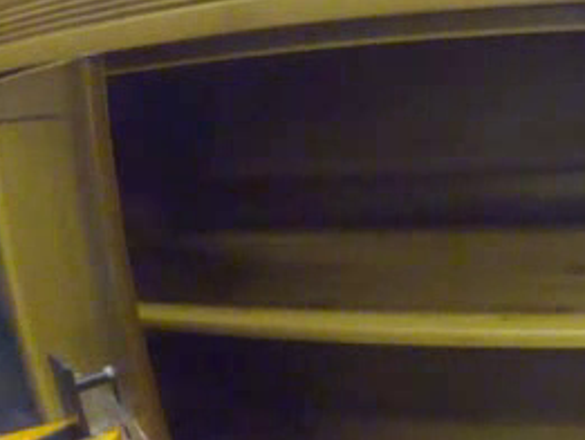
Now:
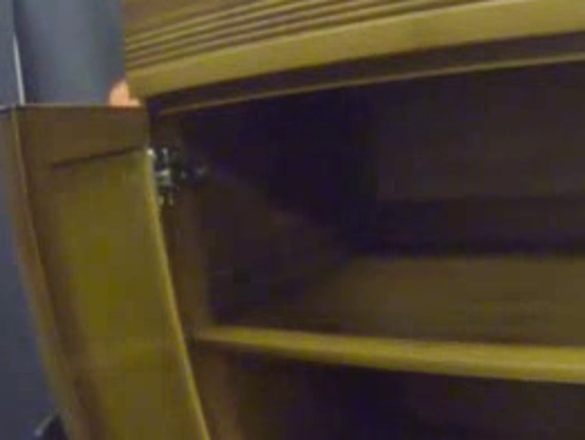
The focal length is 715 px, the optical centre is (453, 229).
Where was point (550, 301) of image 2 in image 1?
[357, 272]
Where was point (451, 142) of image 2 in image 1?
[273, 124]
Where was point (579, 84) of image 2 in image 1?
[395, 68]
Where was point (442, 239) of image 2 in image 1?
[264, 217]
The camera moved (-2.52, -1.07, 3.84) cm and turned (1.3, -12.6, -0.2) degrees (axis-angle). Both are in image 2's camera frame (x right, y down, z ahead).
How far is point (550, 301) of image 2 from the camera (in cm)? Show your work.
In image 1: (357, 272)
Lens distortion: too large to triangulate
Depth ≈ 55.8 cm
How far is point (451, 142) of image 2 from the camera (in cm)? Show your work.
In image 1: (273, 124)
Lens distortion: too large to triangulate
Depth ≈ 78.1 cm
